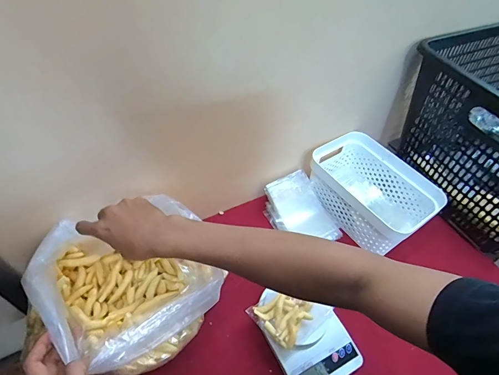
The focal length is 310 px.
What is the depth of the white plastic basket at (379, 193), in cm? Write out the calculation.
Endpoints: (322, 144), (415, 231)
True span ≈ 28.1 cm
Span in pixels = √((415 − 322)² + (231 − 144)²) = 127 px
Depth = focal length × true span / span in pixels = 310 × 28.1 / 127 = 68.6 cm
